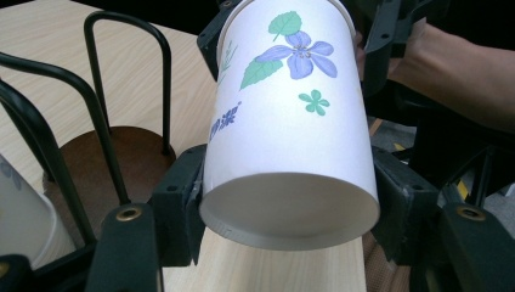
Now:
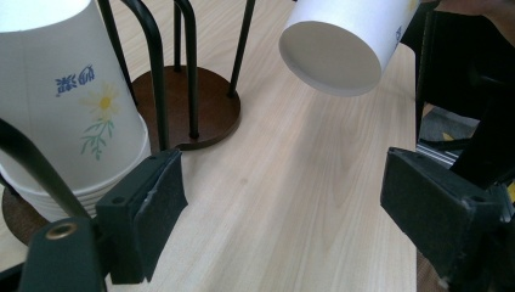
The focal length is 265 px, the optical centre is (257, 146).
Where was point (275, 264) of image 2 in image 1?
out of view
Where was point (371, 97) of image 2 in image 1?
hidden
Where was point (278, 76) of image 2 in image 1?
hidden
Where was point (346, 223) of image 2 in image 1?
[294, 271]
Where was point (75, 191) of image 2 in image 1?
out of view
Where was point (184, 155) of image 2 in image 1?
hidden
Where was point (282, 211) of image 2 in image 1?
[226, 270]
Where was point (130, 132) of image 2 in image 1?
[26, 229]
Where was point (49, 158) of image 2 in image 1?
out of view
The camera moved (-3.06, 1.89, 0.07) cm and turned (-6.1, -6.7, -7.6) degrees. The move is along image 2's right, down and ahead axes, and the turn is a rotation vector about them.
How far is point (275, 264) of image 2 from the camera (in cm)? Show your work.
Same point in image 1: out of view, so can't triangulate
Depth by eye ≈ 18.4 cm
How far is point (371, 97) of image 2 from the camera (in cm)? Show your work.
Same point in image 1: hidden, so can't triangulate
Depth by eye ≈ 33.3 cm
